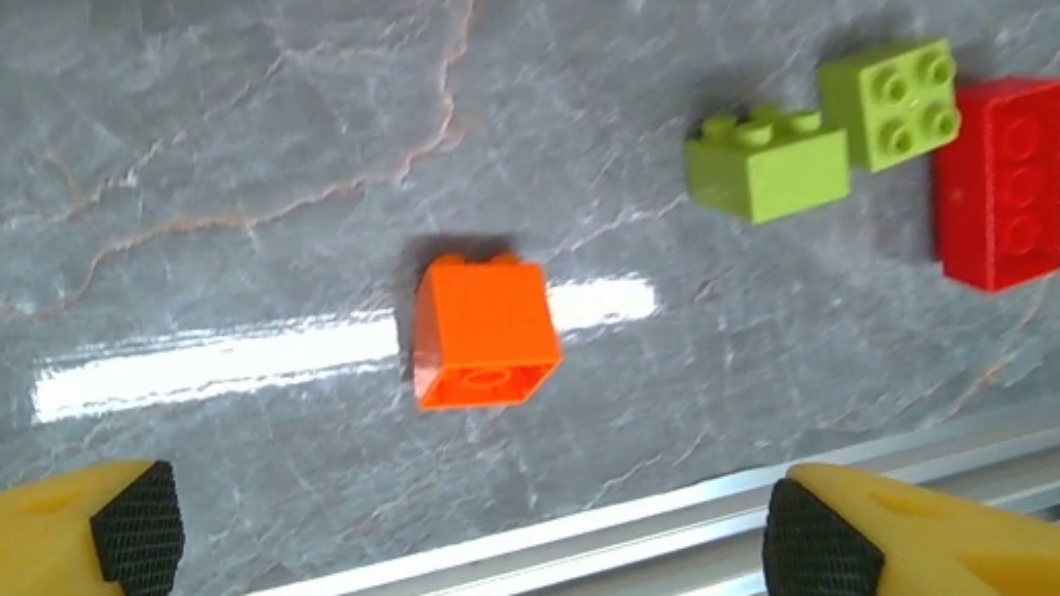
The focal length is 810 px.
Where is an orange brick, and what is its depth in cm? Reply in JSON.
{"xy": [483, 333], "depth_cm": 20.4}
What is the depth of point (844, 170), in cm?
22.1
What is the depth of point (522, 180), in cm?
22.8
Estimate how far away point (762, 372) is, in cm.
26.6
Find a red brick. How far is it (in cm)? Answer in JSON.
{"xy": [1003, 184], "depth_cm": 25.2}
